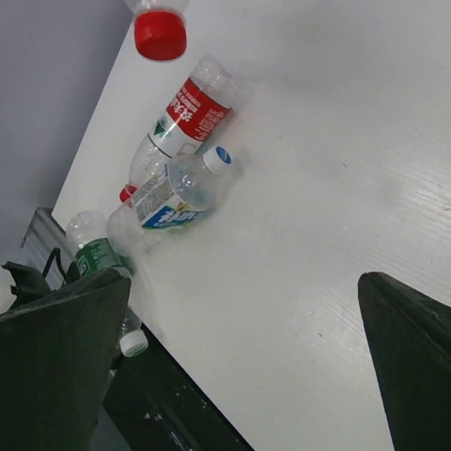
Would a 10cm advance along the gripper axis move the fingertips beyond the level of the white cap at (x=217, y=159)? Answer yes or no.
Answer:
no
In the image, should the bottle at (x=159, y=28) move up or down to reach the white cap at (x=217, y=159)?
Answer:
down
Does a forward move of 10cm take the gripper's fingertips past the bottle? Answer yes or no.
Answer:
no
